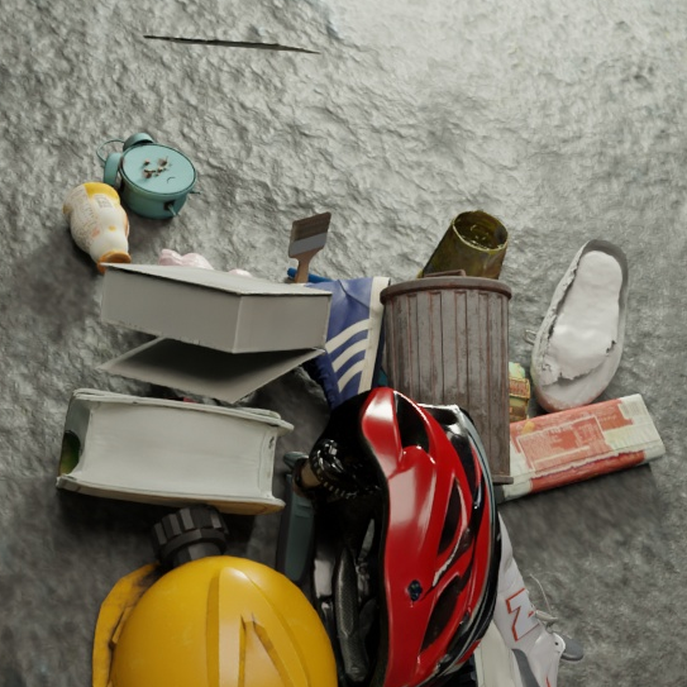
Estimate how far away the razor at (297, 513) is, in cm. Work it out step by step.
Edges: (304, 454), (294, 583)
Physical span across the view: about 12.2 cm
Span in pixels = sqrt((304 - 294)^2 + (583 - 454)^2) = 129 px
Focal length: about 1160 px
Depth = focal length * physical span / span in pixels = 1160 * 12.2 / 129 = 109.7 cm
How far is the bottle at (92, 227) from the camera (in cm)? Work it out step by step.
Edges: (73, 187), (104, 271)
Physical span across the view: about 9.7 cm
Span in pixels = sqrt((104 - 73)^2 + (271 - 187)^2) = 90 px
Depth = focal length * physical span / span in pixels = 1160 * 9.7 / 90 = 125.0 cm
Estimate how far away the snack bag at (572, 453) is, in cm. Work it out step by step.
Edges: (500, 489), (664, 444)
Physical span across the view: about 18.1 cm
Span in pixels = sqrt((664 - 500)^2 + (489 - 444)^2) = 170 px
Depth = focal length * physical span / span in pixels = 1160 * 18.1 / 170 = 123.5 cm
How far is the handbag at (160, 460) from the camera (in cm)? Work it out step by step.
Edges: (62, 439), (275, 464)
Physical span across the view: about 19.3 cm
Span in pixels = sqrt((275 - 62)^2 + (464 - 439)^2) = 214 px
Depth = focal length * physical span / span in pixels = 1160 * 19.3 / 214 = 104.6 cm
